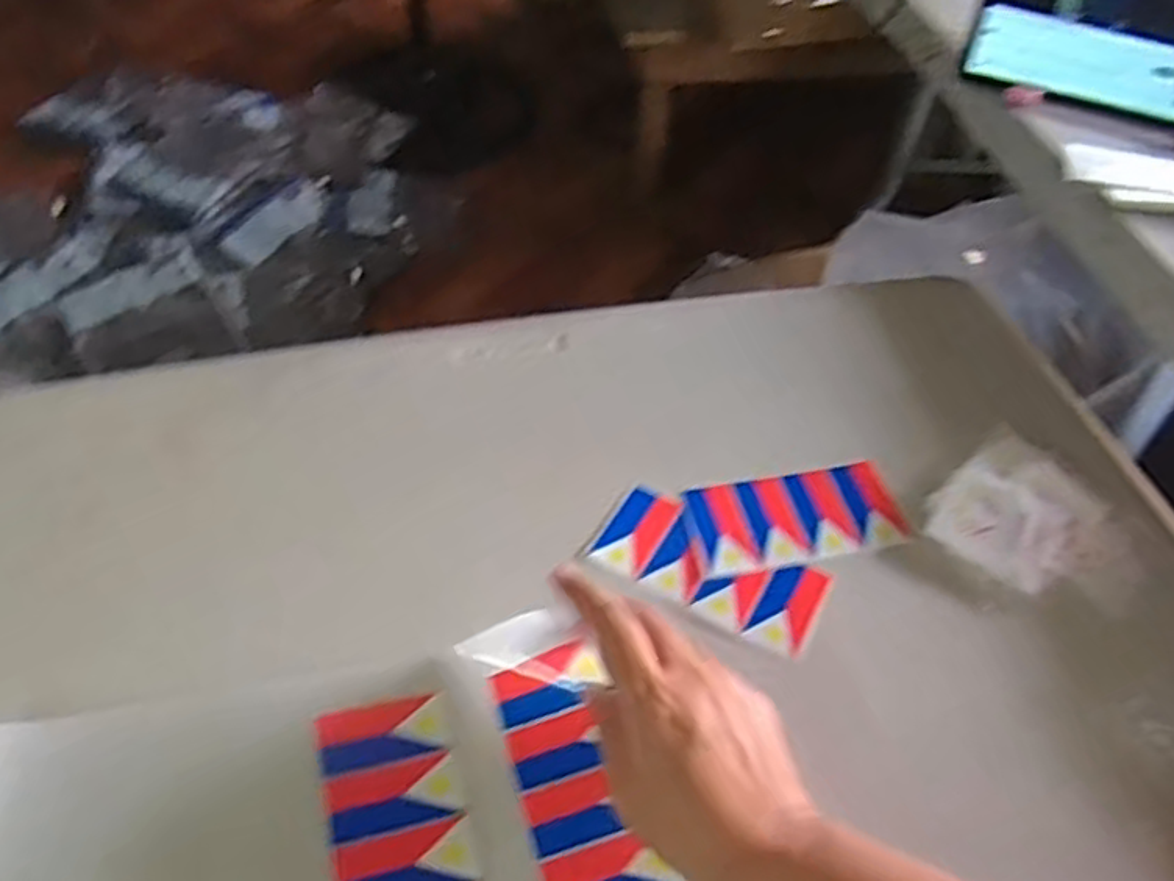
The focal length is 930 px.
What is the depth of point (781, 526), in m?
0.55
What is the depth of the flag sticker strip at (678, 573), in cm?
52.8
